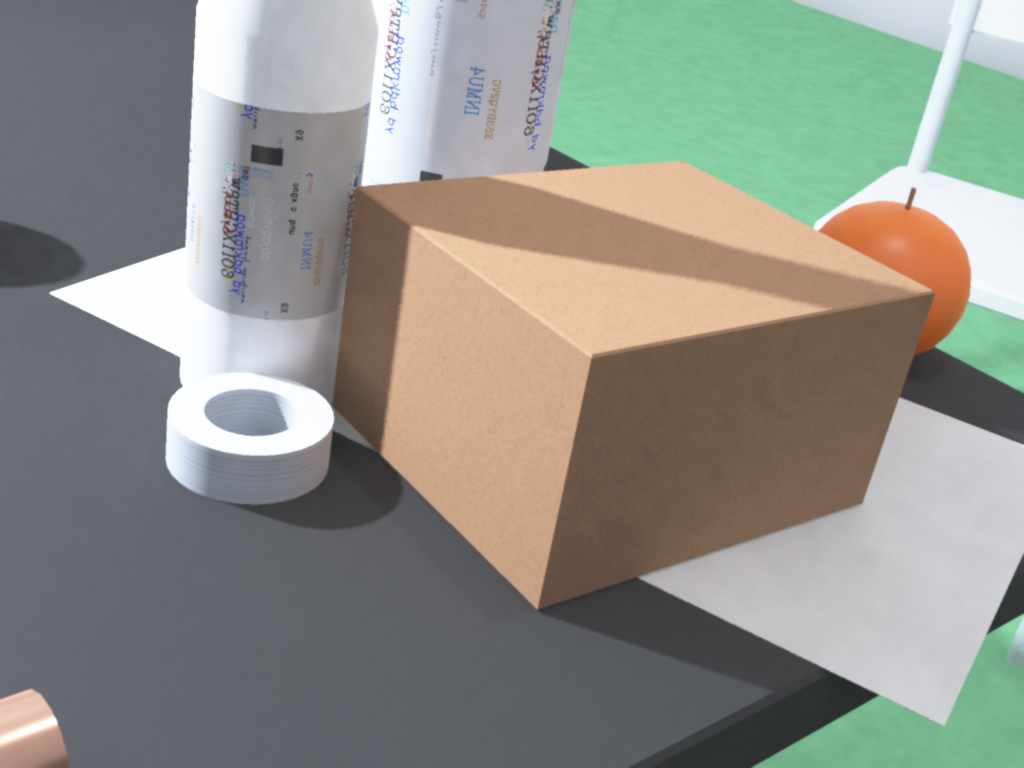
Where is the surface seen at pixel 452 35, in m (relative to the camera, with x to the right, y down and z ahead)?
(-0.024, -0.140, 0.512)

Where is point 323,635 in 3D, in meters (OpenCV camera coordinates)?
(-0.054, 0.072, 0.363)

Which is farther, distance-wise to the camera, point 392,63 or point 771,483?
point 392,63

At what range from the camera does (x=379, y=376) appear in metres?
0.444

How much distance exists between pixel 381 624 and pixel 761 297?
0.157 m

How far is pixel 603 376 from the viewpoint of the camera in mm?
355

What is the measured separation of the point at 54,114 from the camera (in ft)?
2.349

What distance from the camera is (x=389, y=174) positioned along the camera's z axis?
0.547 m

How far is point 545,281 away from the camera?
38.8 centimetres

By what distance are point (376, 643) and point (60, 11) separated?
2.312 feet

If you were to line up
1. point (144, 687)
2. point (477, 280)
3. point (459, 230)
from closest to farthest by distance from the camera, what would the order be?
point (144, 687), point (477, 280), point (459, 230)

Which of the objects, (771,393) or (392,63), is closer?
(771,393)

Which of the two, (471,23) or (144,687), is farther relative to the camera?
(471,23)

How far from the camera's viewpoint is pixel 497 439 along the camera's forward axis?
39.1 centimetres

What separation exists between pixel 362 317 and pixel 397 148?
0.120 meters

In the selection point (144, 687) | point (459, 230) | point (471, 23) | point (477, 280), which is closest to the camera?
point (144, 687)

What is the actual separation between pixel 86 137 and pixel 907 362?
0.461 metres

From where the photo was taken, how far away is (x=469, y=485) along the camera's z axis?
0.408 metres

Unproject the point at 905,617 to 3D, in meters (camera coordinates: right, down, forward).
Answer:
(0.129, 0.077, 0.418)

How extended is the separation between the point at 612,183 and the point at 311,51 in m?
0.133

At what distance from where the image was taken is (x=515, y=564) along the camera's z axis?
1.293ft

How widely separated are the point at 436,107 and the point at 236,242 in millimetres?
132

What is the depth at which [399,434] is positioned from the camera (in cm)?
43.9
